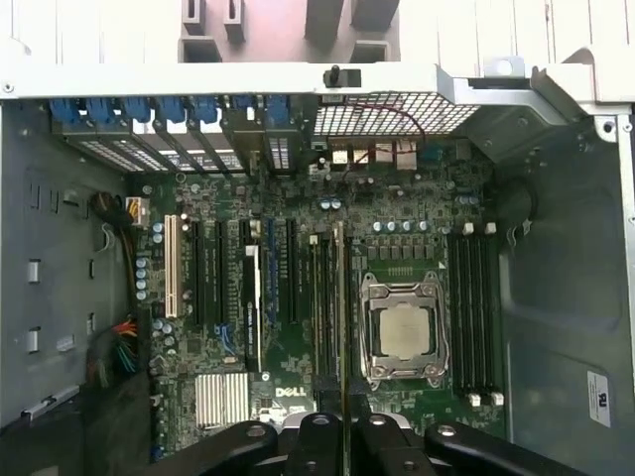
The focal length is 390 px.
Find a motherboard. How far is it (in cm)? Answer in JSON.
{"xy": [254, 282], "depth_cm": 27.4}
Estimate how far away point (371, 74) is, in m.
0.203
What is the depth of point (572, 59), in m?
0.225
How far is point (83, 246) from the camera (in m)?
0.270
